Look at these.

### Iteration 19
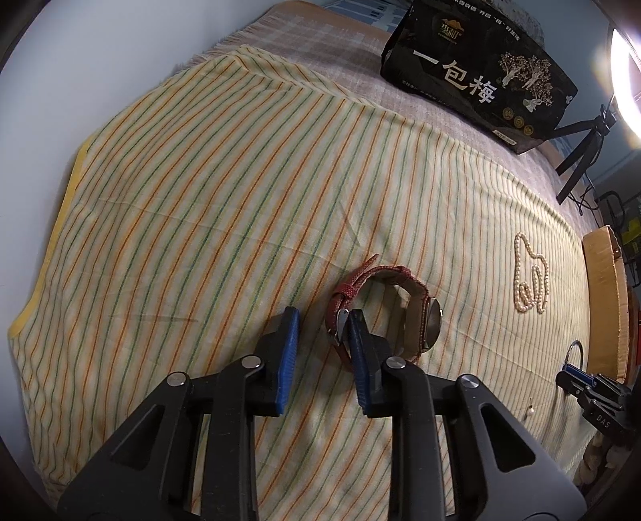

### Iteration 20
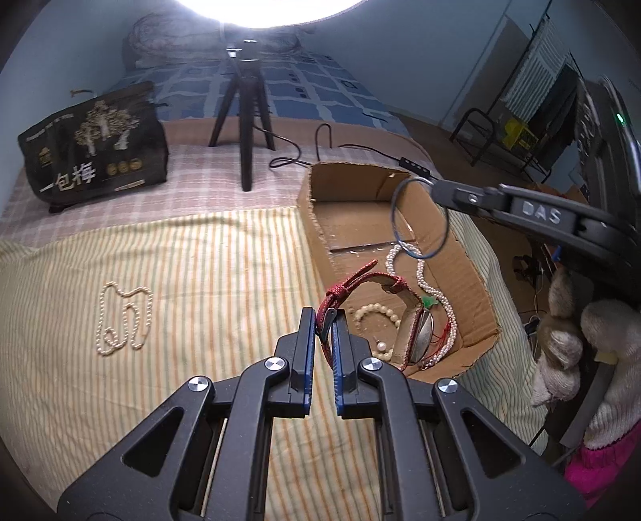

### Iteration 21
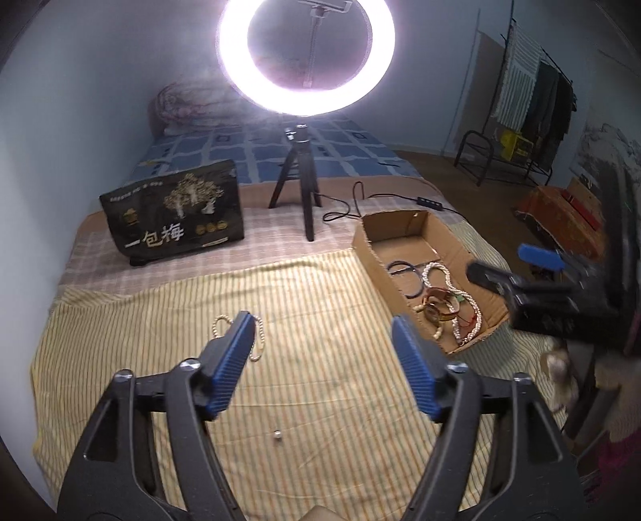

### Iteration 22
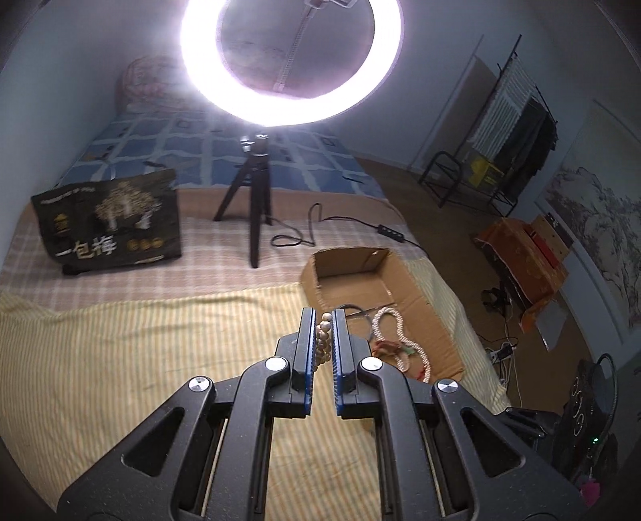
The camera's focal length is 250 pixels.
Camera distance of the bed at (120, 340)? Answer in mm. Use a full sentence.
The estimated depth of the bed at (120, 340) from the camera is 222 millimetres.
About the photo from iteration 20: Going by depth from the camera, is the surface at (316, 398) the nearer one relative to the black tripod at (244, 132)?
yes
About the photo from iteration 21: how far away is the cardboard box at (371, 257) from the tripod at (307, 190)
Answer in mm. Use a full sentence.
The distance from the tripod at (307, 190) to the cardboard box at (371, 257) is 166 millimetres.
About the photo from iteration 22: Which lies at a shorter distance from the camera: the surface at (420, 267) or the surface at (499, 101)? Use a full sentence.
Between the surface at (420, 267) and the surface at (499, 101), the lens is nearest to the surface at (420, 267).
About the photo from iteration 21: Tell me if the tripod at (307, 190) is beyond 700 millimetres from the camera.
no
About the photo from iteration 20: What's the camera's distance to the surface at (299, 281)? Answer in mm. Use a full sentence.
In camera coordinates, the surface at (299, 281) has a depth of 262 millimetres.
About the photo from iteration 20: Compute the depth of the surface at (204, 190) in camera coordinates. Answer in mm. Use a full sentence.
The z-distance from the camera to the surface at (204, 190) is 301 millimetres.
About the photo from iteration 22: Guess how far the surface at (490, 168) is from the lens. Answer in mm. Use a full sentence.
Along the camera's viewing axis, the surface at (490, 168) is 1748 millimetres out.
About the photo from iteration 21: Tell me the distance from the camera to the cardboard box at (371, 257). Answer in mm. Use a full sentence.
The cardboard box at (371, 257) sits 361 millimetres from the camera.
